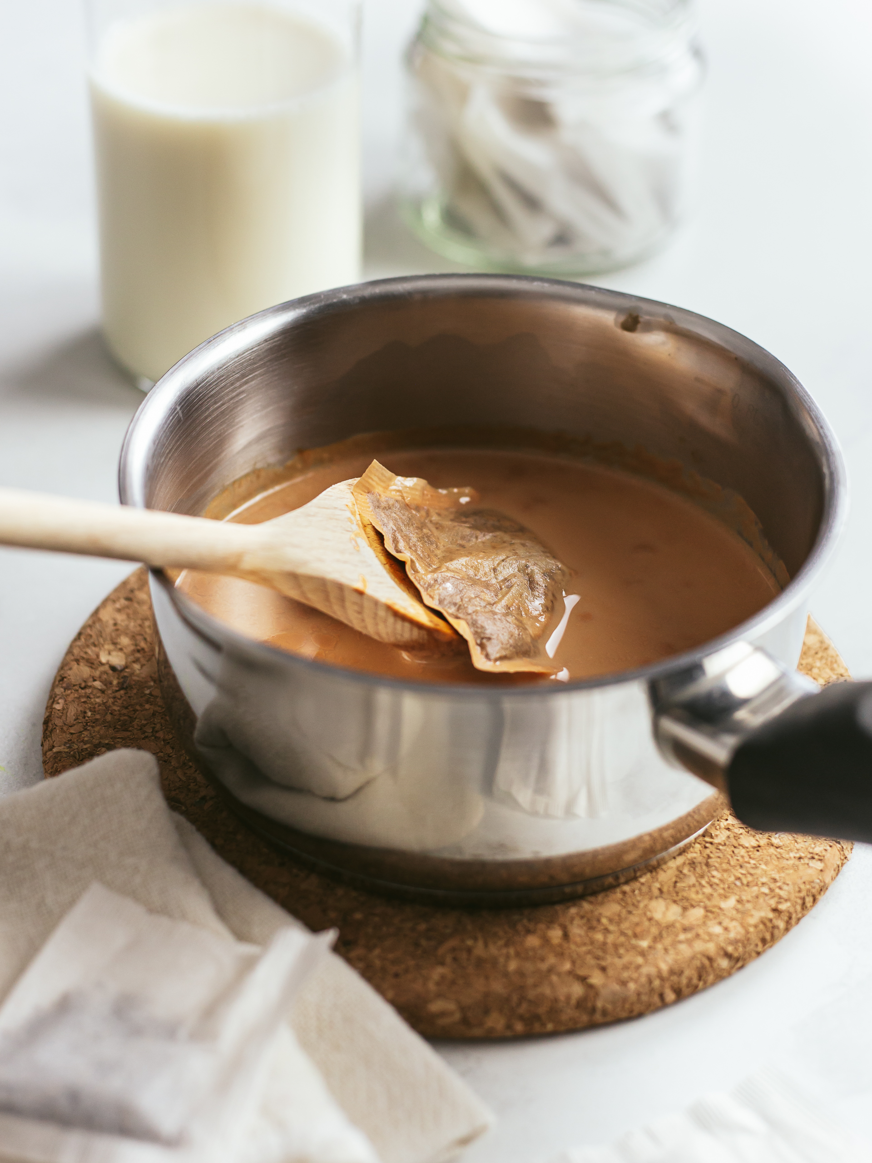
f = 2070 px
| object width the cork trivet located at (x=456, y=942) (mm) | 152 |
| max dimension of the tea bag located at (x=470, y=565) (mm) | 66 |
| depth to the tea bag located at (x=470, y=565) (mm) | 496 |
| measured depth of the cork trivet located at (x=456, y=942) (mm) | 423 |
